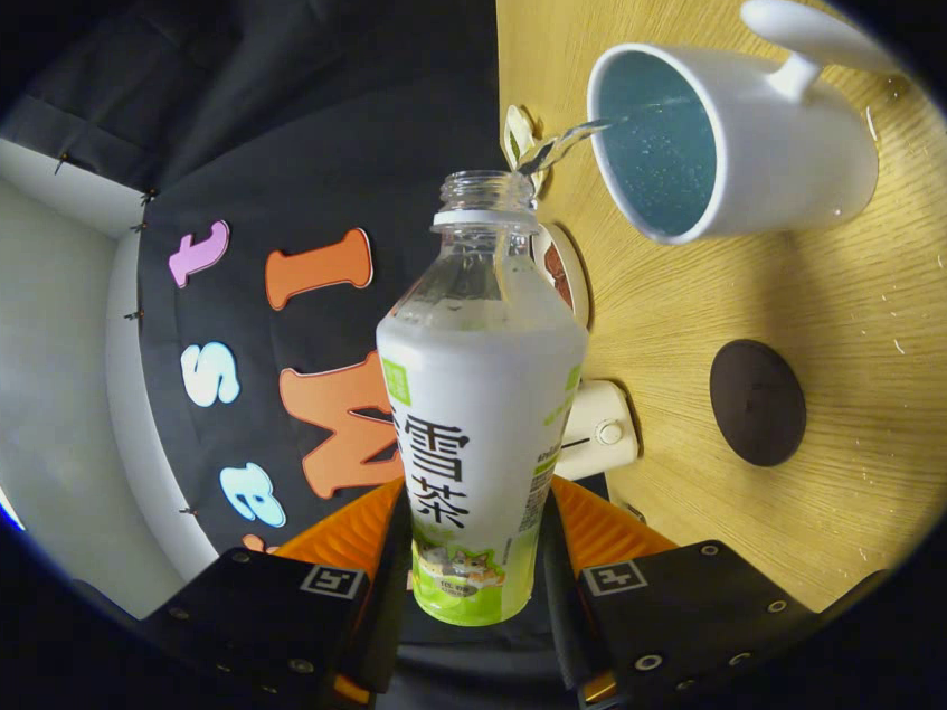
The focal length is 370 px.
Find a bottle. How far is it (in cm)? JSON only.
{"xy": [479, 333], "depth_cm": 8.2}
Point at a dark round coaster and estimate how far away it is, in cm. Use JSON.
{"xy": [757, 395], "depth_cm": 18.8}
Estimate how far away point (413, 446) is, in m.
0.10
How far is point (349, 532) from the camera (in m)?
0.10
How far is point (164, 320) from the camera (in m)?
0.88
